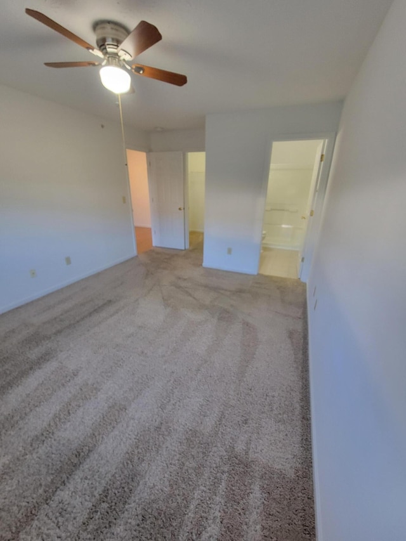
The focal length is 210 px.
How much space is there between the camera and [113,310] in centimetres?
257

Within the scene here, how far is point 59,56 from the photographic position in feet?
5.76

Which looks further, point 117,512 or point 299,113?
point 299,113

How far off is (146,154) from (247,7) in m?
3.70

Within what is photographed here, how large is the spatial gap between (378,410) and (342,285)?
32.2 inches

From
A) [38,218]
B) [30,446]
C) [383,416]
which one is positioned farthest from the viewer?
[38,218]

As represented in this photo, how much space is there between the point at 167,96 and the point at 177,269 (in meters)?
2.43

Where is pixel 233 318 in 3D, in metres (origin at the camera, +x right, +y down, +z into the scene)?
(0.36, 0.55, 2.49)

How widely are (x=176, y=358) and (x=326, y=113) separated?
3383mm

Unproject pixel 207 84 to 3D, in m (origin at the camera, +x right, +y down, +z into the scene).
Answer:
(0.04, -1.88, 2.16)

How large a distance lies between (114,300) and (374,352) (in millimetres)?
2693

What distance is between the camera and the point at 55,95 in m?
2.48

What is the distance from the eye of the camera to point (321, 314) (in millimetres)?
1765

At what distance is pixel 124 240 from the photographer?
4.20 meters

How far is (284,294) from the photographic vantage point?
3041mm

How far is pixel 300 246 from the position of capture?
477cm

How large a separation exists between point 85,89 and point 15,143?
3.29ft

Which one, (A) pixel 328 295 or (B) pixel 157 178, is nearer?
(A) pixel 328 295

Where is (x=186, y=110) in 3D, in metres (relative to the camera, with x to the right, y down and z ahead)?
(-0.23, -2.23, 2.98)

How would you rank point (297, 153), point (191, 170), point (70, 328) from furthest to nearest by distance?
point (191, 170)
point (297, 153)
point (70, 328)

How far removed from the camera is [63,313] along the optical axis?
8.16 ft

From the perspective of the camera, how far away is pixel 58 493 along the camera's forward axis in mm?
1040

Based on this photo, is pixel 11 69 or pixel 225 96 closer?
pixel 11 69
